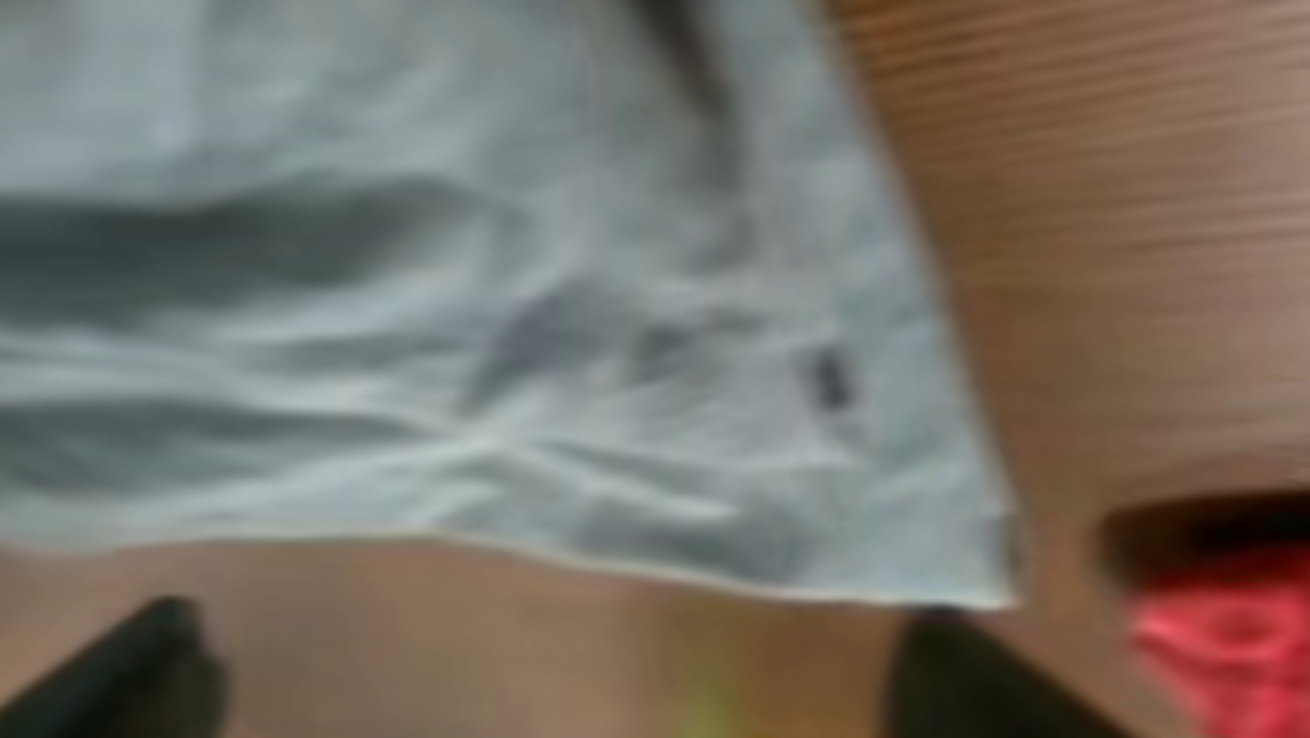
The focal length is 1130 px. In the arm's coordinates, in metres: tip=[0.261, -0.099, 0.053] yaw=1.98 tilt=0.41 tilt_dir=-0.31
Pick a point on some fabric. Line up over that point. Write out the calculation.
Fabric: at (116, 174)
Where the gripper would land: (666, 278)
Offset right in the picture ~ -0.078 m
Offset up in the picture ~ -0.007 m (measured in the arm's xy plane; from this camera angle, the point appears above the landing spot)
Picture right, in the arm's axes = (cos(yaw), sin(yaw)) = (cos(1.98), sin(1.98)) = (-0.398, 0.917)
Picture up, in the arm's axes = (-sin(yaw), cos(yaw)) = (-0.917, -0.398)
Move = offset right * picture right + offset up * picture up = -0.078 * (-0.398, 0.917) + (-0.007) * (-0.917, -0.398) = (0.037, -0.069) m
Target = tip + move = (0.261, -0.099) + (0.037, -0.069) = (0.298, -0.168) m
Distance to move = sqrt(0.037**2 + (-0.069)**2) = 0.078 m
Lined up to begin with (within 0.02 m)? 0.078 >= 0.02, so no
